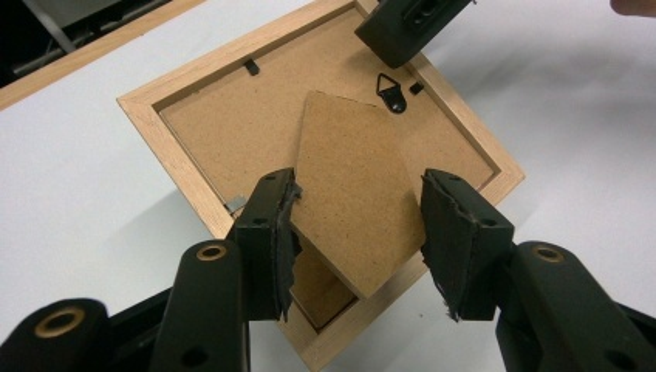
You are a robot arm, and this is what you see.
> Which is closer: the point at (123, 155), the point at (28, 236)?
The point at (28, 236)
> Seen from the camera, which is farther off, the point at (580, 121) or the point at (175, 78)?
The point at (580, 121)
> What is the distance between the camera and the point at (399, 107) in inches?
~5.7 inches
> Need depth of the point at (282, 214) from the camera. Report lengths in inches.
~3.0 inches
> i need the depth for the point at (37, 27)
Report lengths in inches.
~59.1 inches
